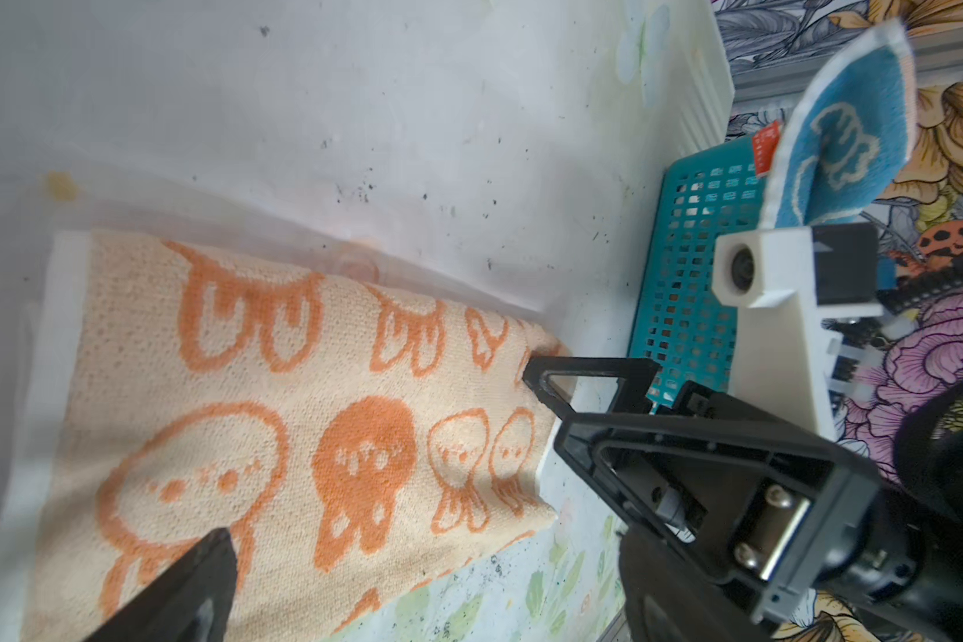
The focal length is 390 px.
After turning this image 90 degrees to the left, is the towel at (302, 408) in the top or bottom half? bottom
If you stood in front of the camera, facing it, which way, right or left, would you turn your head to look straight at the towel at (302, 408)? right
